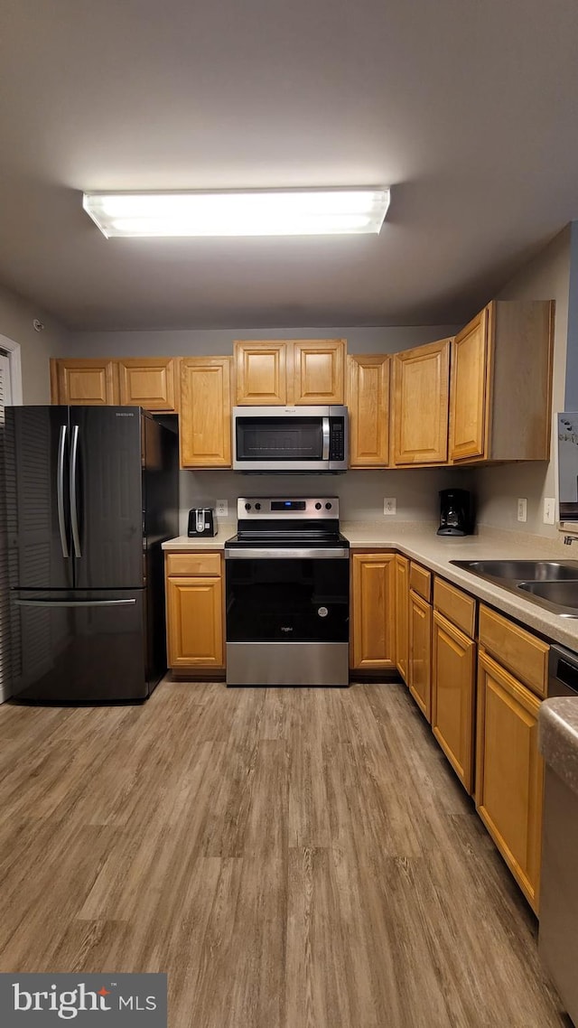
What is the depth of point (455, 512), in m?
2.988
